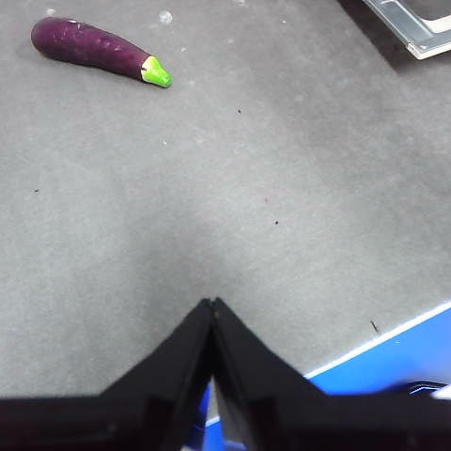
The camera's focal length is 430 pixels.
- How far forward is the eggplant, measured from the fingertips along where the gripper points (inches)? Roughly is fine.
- Looks like 15 inches.
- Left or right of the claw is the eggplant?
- My answer: left.
